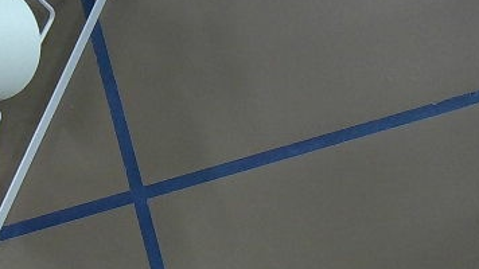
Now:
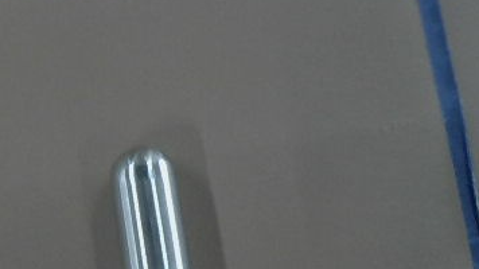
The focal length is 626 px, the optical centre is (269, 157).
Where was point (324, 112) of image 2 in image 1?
out of view
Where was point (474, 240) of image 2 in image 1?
out of view
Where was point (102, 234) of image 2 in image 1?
out of view
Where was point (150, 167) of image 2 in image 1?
out of view
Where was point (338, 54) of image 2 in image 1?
out of view
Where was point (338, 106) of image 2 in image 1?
out of view
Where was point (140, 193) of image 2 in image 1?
out of view
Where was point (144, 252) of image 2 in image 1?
out of view
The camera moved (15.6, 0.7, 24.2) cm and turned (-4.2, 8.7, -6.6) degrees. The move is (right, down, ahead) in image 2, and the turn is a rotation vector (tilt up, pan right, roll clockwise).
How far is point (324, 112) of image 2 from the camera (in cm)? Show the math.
In image 1: out of view, so can't triangulate
Estimated depth ≈ 26.2 cm
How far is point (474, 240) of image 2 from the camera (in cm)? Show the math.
In image 1: out of view, so can't triangulate
Estimated depth ≈ 27.0 cm
